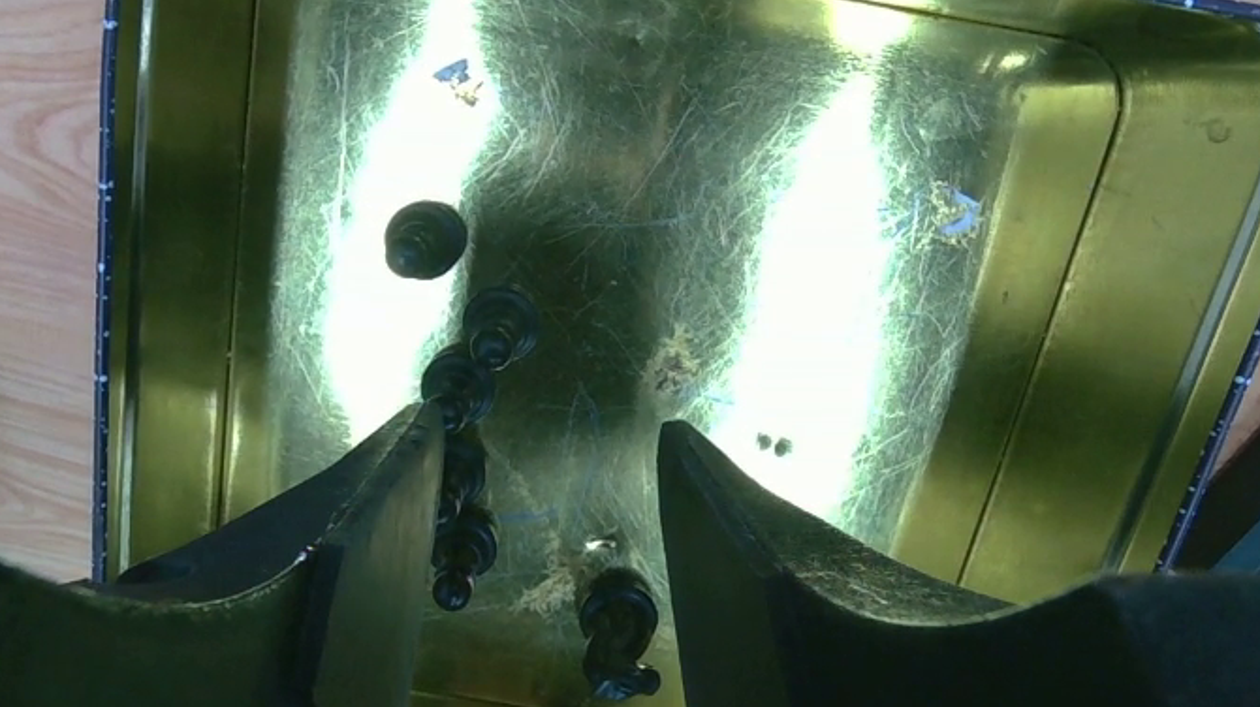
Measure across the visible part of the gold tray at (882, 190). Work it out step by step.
Physical size ~ 17.1 cm
Edge pixels: (110, 317), (1257, 331)
Size in pixels = sqrt((1257 - 110)**2 + (331 - 317)**2) = 1147 px
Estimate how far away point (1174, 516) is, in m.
0.12
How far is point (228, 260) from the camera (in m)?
0.16
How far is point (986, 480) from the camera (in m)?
0.17
